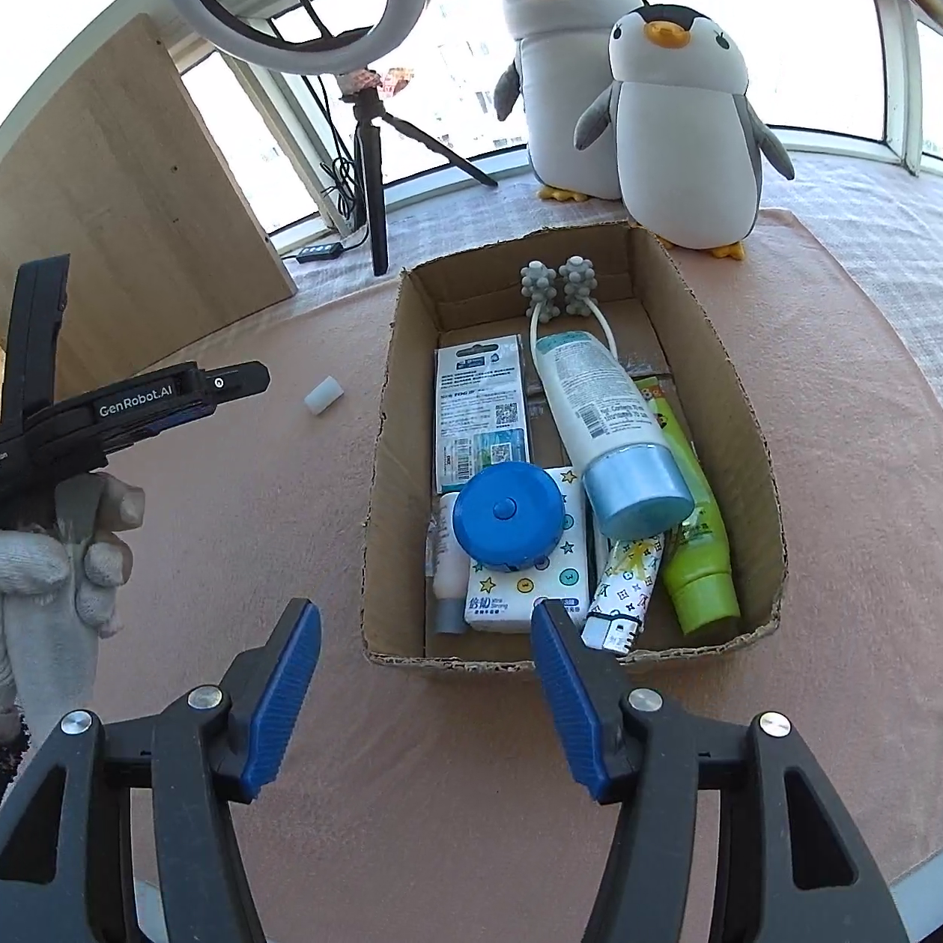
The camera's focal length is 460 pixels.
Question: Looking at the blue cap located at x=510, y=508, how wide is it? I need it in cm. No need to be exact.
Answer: Roughly 5 cm.

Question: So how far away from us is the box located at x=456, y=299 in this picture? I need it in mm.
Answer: Roughly 314 mm.

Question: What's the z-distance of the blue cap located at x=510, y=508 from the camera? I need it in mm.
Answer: Roughly 196 mm.

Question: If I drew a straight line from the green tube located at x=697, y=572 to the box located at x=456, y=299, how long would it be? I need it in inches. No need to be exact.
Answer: Roughly 10 in.

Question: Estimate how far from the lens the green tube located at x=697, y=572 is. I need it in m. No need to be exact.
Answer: Roughly 0.17 m.

